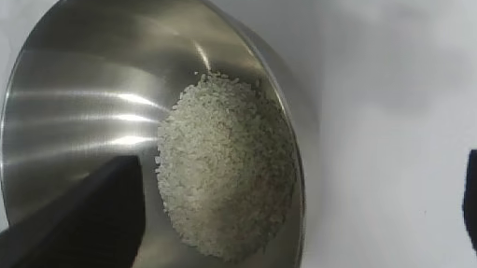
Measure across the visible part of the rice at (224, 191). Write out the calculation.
True size ≈ 11.1 cm
Endpoints: (220, 258), (232, 79)
Size in pixels = √((232 − 220)² + (258 − 79)²) = 179 px
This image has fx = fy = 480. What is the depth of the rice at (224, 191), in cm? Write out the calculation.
Depth = focal length × true size / size in pixels = 480 × 11.1 / 179 = 29.8 cm
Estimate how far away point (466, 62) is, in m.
0.255
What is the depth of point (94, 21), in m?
0.274
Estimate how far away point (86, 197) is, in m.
0.095
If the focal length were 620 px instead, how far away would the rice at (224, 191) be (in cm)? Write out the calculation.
Depth = focal length × true size / size in pixels = 620 × 11.1 / 179 = 38.4 cm
